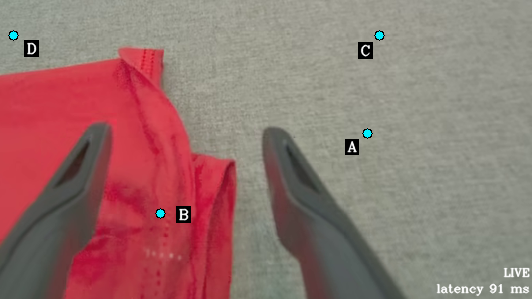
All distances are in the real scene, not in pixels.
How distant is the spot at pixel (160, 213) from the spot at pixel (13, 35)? Straight line: 0.154 metres.
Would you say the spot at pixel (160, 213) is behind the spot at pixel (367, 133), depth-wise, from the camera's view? no
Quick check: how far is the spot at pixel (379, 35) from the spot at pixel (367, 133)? Around 0.061 metres, point to point.
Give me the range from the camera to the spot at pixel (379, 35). It's 0.195 metres away.
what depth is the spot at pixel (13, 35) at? About 0.195 metres from the camera.
